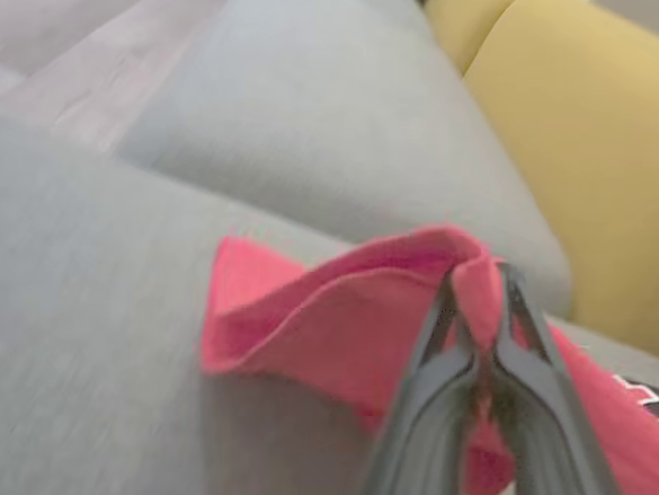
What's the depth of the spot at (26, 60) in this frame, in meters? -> 1.250 m
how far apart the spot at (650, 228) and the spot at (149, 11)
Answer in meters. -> 1.594 m
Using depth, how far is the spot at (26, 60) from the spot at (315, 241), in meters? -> 1.057 m
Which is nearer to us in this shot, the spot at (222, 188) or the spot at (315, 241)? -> The spot at (315, 241)
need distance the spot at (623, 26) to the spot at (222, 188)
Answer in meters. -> 0.880 m
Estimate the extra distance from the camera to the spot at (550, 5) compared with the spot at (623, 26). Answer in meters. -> 0.258 m
